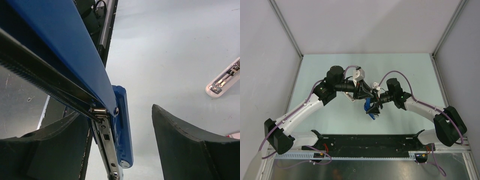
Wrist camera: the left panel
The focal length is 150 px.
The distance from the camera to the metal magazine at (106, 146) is 13.0 centimeters.
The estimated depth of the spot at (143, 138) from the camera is 27.8 centimeters.
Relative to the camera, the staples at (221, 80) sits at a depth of 25.9 centimeters.
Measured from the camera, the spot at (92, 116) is 9.7 centimeters away.
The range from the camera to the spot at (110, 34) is 42.8 centimeters.
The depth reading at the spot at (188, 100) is 28.5 centimeters.
